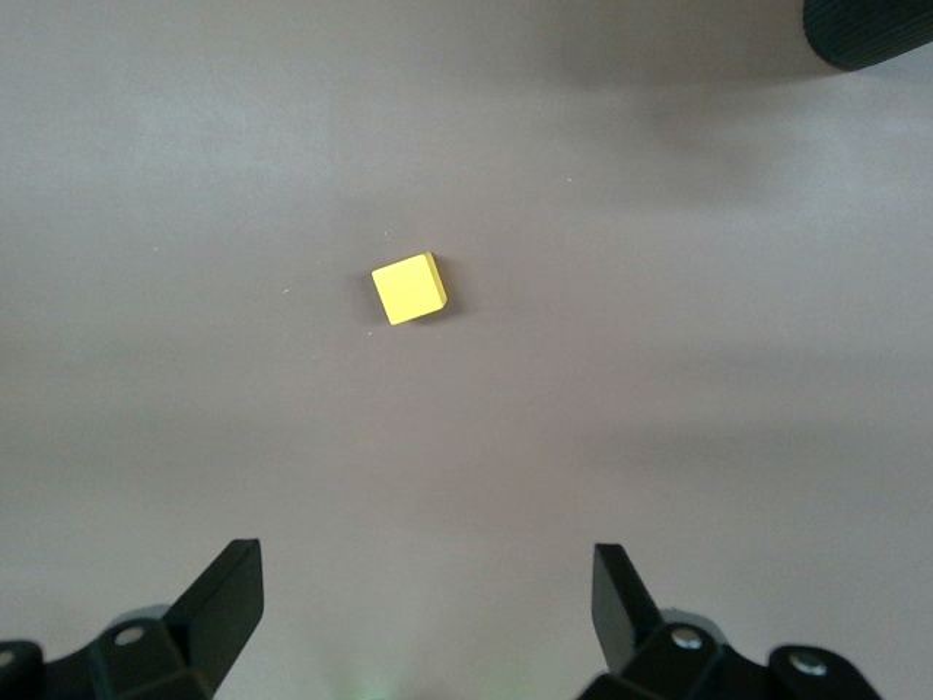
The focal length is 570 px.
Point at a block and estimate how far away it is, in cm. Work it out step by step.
Position in the image: (410, 289)
Endpoints: (379, 300), (441, 278)
Size in pixels = sqrt((441 - 379)**2 + (300 - 278)**2) = 66 px
Actual size ~ 5.6 cm
Depth = focal length * actual size / size in pixels = 570 * 5.6 / 66 = 48.4 cm
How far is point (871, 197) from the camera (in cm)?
48.4
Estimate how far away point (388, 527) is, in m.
0.58
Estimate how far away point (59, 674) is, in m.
0.10
